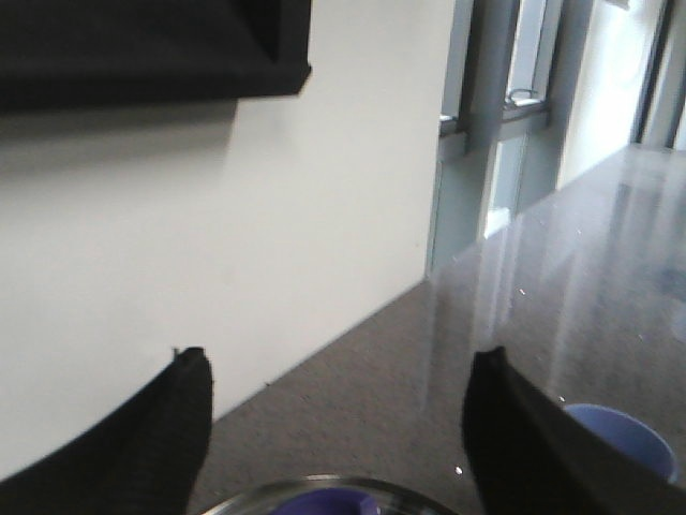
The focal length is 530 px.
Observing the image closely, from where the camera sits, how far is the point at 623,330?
0.750 metres

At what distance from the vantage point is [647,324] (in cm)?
77.1

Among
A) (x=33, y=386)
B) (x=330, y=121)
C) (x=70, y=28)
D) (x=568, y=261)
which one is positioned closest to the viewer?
(x=70, y=28)

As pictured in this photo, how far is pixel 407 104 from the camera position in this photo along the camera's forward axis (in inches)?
26.99

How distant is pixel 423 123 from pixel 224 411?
45.3 cm

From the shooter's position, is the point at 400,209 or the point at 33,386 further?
the point at 400,209

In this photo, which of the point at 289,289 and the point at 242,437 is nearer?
the point at 242,437

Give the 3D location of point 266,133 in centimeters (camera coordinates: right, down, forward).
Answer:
(-7.2, -9.5, 49.1)

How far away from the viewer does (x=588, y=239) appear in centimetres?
111.2

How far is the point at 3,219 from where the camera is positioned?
32.5cm

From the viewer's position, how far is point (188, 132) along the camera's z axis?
419 mm

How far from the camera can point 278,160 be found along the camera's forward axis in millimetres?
512

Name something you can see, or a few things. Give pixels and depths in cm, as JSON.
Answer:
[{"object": "pale cup", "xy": [616, 435], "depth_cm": 39.7}]

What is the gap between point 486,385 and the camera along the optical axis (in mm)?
99

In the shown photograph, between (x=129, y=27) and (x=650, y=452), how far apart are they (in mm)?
445

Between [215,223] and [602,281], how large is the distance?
712mm

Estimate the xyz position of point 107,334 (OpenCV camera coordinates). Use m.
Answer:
(-0.179, 0.074, 0.404)

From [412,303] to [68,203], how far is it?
1.739 feet
